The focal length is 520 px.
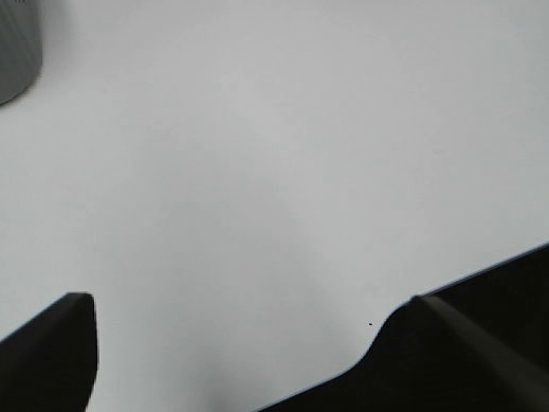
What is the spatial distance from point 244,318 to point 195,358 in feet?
0.13

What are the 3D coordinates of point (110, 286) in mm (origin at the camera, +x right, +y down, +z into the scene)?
(-107, 52, 338)

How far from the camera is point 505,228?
1.209ft

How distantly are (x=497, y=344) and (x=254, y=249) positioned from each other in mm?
260

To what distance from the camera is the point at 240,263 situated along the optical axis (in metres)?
0.35

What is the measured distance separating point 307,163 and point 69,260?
17.8cm

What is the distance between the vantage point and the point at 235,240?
35.5 centimetres

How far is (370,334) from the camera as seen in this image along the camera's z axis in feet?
1.09

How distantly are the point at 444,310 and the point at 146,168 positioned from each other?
0.971ft

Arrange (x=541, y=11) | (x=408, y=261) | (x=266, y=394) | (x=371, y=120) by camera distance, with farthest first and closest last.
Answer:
(x=541, y=11)
(x=371, y=120)
(x=408, y=261)
(x=266, y=394)

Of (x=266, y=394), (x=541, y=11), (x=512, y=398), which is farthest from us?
(x=541, y=11)

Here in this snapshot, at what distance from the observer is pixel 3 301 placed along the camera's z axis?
33.0 centimetres

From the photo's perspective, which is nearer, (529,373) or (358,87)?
(529,373)

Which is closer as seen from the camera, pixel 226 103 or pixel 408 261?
pixel 408 261

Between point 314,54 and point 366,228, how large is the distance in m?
0.15

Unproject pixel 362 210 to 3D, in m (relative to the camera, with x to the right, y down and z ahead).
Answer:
(0.061, 0.003, 0.369)

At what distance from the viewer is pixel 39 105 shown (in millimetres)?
391

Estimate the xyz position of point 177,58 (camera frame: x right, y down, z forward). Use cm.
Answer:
(-7.8, -11.8, 41.6)

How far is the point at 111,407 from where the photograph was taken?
30.8 cm

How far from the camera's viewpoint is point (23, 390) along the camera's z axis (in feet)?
0.28

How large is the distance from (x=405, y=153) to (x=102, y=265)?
0.23 m

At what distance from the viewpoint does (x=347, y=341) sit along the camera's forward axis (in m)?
0.33

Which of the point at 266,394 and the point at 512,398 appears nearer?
the point at 512,398
